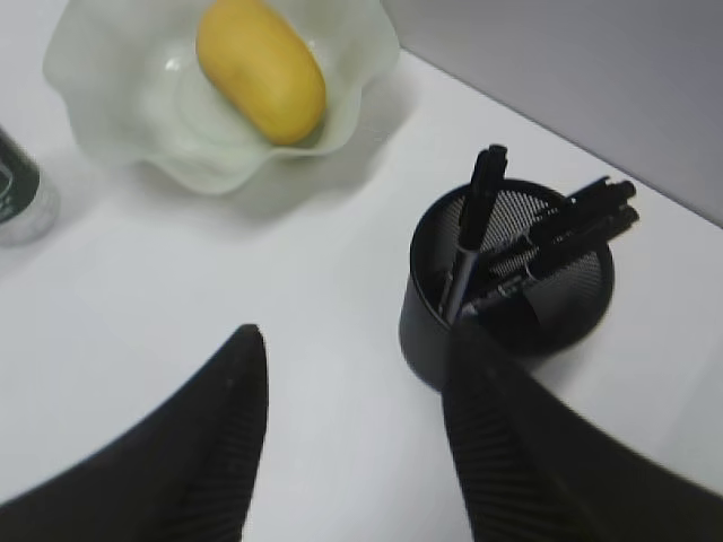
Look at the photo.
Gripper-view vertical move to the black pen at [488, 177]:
Up.
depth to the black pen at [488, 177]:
7.8 inches.
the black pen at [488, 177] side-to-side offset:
Right 1.9 inches.
